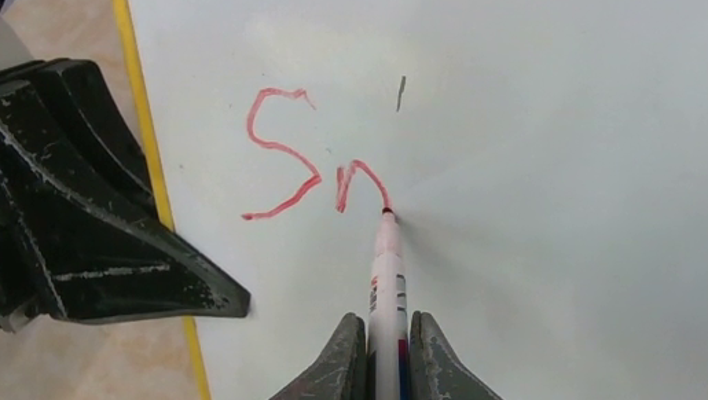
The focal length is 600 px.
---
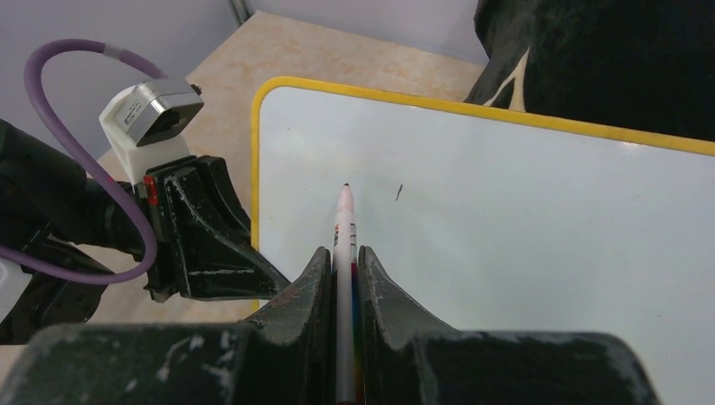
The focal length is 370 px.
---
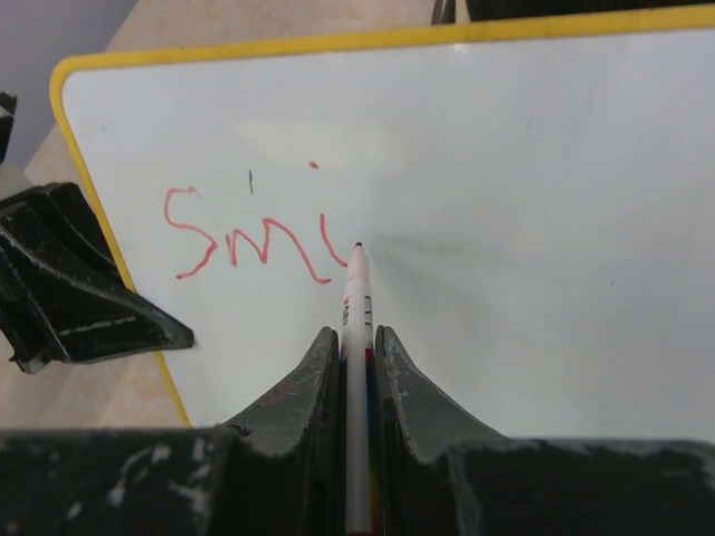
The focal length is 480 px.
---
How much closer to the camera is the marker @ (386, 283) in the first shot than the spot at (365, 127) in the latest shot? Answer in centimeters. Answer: 2.8 cm
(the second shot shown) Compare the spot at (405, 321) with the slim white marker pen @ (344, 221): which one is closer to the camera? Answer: the spot at (405, 321)
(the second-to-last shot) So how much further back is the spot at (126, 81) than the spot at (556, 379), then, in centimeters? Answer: 55.7 cm
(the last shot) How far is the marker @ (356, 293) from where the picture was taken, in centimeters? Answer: 16.6 cm
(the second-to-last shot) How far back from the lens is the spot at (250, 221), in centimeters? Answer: 26.5 cm
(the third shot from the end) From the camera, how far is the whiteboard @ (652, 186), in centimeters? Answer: 16.1 cm
